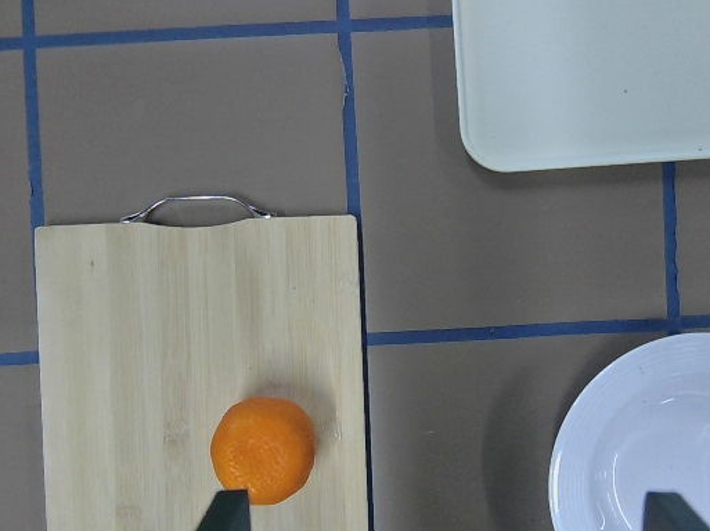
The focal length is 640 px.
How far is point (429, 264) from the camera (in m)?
0.49
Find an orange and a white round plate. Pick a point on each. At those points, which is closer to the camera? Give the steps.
Orange: pixel (265, 436), depth ≈ 42.3 cm
White round plate: pixel (698, 415), depth ≈ 48.5 cm
Compare the depths: 42.3 < 48.5
Closer to the camera: orange
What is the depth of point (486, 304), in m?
0.49
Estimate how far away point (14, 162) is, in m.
0.49
